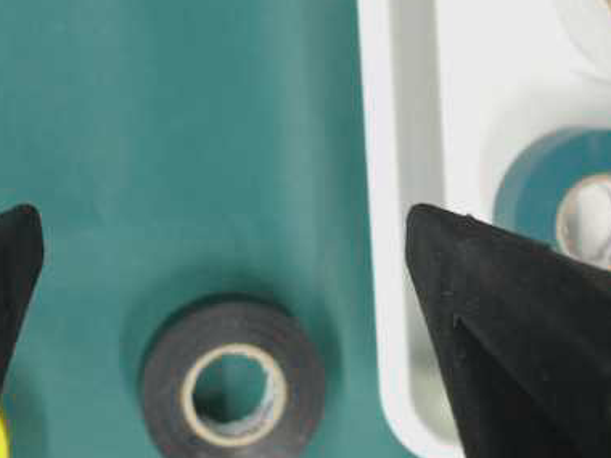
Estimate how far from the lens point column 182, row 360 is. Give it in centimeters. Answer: About 36.4 cm.
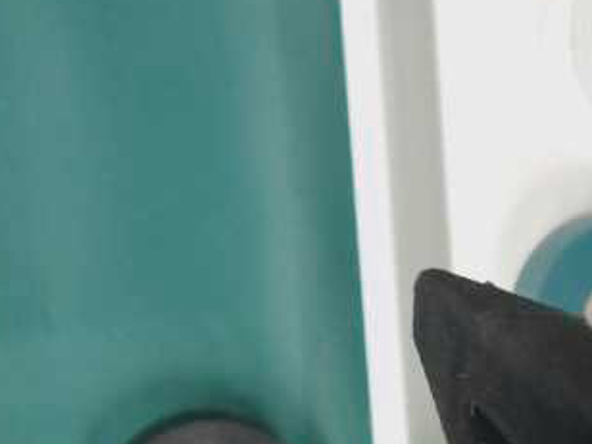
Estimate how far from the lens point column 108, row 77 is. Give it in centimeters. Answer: About 37.8 cm.
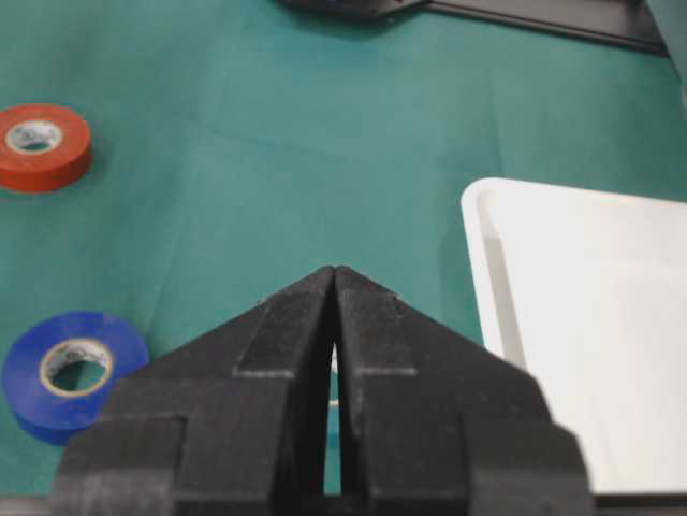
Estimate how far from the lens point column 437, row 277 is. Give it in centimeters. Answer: About 47.4 cm.
